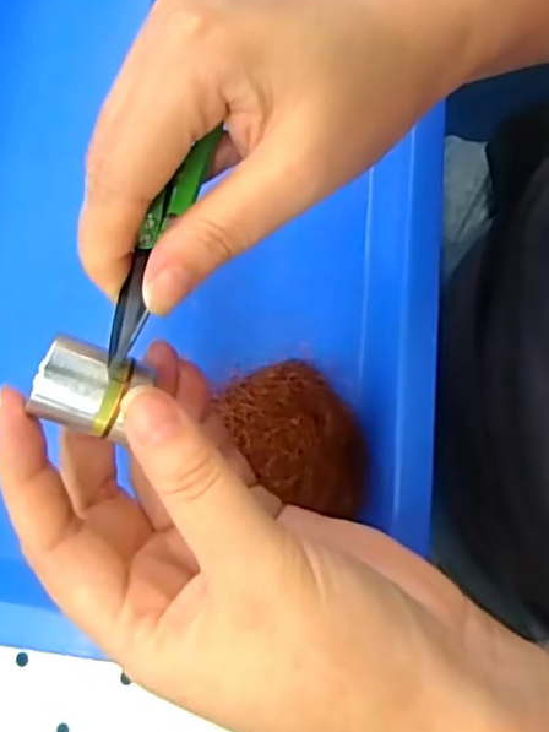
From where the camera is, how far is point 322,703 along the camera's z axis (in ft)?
0.607

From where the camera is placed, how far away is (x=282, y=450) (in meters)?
0.265

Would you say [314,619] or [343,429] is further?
[343,429]

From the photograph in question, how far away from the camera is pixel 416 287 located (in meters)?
0.311

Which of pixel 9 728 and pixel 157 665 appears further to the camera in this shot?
pixel 9 728

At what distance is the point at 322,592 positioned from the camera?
187 mm

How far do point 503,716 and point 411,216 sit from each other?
0.181 m

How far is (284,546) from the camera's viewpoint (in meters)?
0.189

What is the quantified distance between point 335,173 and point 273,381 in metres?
0.110

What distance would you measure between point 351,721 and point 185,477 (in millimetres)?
64

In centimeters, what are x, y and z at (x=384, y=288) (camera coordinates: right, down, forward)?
(4.5, -3.4, 30.9)

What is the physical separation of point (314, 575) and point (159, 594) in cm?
4.4

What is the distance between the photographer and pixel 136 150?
0.175 meters

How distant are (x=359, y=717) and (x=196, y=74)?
0.153 m

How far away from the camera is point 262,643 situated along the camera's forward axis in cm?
18.6

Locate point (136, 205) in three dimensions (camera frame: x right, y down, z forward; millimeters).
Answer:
(-36, -42, 182)

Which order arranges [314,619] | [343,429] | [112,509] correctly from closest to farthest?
1. [314,619]
2. [112,509]
3. [343,429]

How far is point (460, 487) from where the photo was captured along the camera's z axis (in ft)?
1.388

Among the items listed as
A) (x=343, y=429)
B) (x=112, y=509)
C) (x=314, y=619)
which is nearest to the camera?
(x=314, y=619)

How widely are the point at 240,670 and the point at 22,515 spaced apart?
0.214 feet

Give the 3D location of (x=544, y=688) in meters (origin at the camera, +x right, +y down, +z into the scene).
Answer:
(0.069, 0.081, 0.218)

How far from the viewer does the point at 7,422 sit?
193 millimetres
